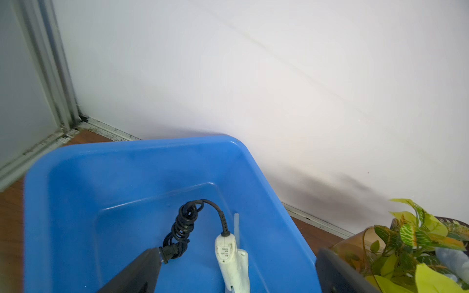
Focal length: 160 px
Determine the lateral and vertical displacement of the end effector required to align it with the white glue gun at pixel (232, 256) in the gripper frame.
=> left by 4 mm, then down by 143 mm
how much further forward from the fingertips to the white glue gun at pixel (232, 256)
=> 94 mm
